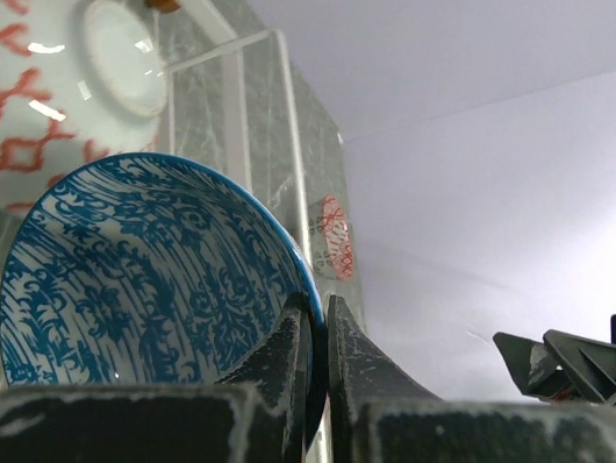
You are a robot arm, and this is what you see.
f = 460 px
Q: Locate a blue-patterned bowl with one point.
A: (142, 275)
